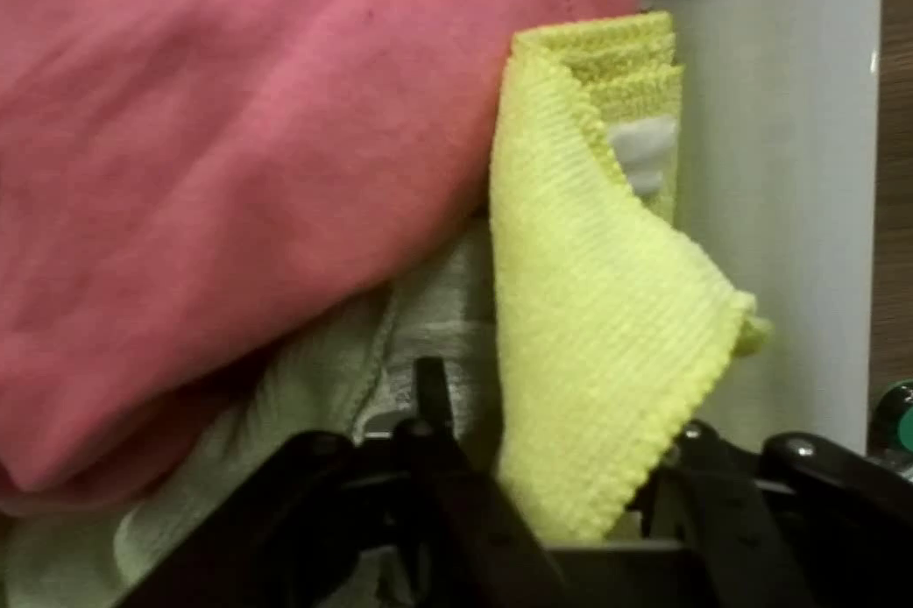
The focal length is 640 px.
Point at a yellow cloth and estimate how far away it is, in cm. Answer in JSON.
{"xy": [628, 322], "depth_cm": 11.4}
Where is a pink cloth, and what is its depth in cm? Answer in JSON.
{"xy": [145, 169], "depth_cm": 10.8}
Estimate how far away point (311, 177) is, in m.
0.11
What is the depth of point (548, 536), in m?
0.11
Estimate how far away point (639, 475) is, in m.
0.11
